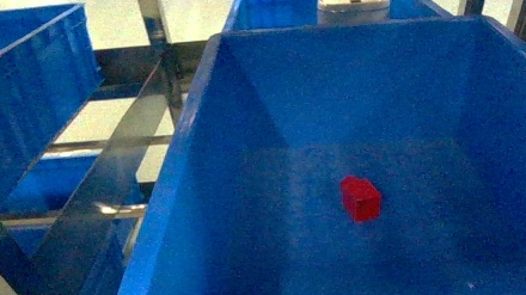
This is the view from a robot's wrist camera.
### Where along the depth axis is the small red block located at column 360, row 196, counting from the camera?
Around 21.7 in.

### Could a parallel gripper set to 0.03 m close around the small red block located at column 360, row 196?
No.

